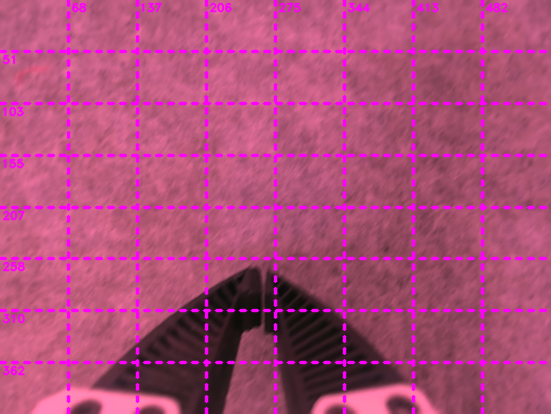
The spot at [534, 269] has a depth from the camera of 14.8 cm.
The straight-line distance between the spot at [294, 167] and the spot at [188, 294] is 6.2 cm.
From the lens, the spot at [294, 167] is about 14.9 cm away.
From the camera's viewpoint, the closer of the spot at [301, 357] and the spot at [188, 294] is the spot at [301, 357].
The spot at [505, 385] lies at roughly 14.3 cm from the camera.
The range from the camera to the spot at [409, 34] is 15.5 cm.
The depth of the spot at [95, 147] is 14.6 cm.
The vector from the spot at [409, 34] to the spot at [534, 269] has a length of 10.3 cm.
